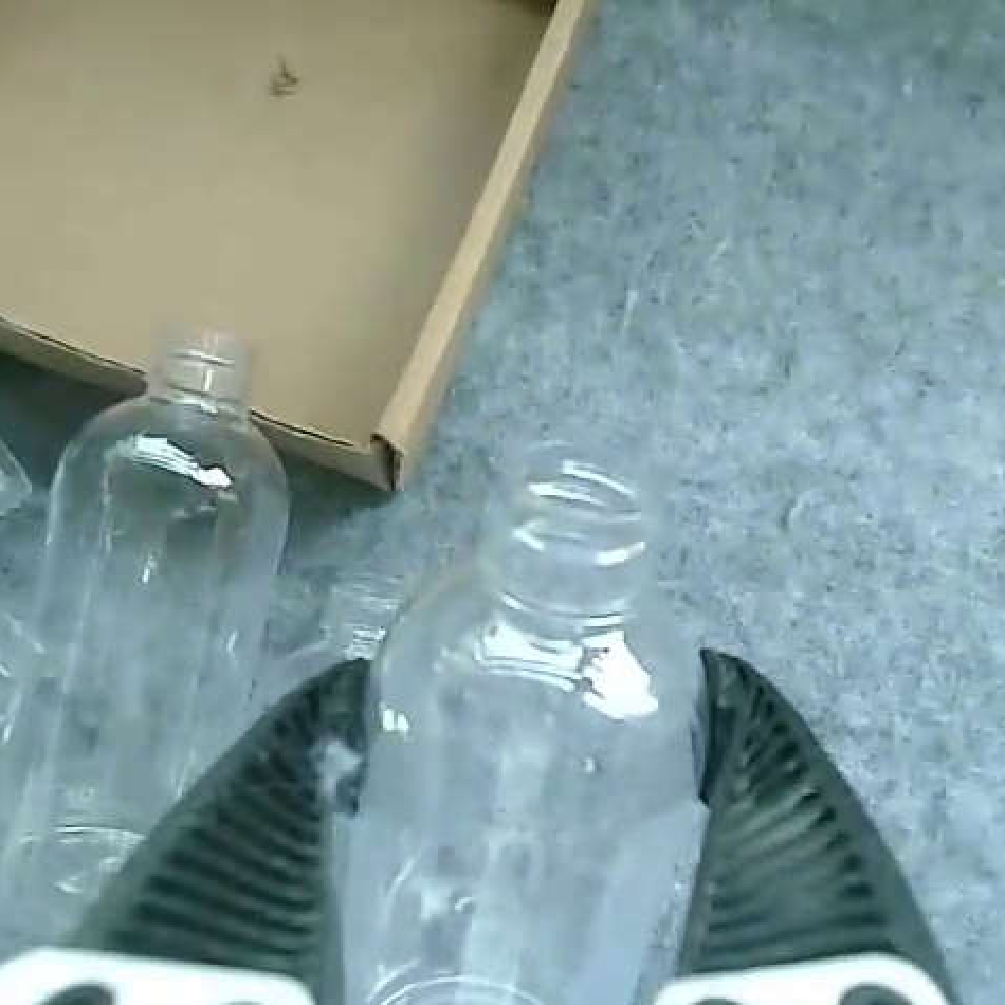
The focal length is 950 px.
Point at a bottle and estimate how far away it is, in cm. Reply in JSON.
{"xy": [170, 502], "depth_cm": 17.4}
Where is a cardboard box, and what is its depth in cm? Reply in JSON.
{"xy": [288, 174], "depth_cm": 24.2}
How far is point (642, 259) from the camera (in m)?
0.25
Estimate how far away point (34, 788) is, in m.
0.20
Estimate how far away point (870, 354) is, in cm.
24.8
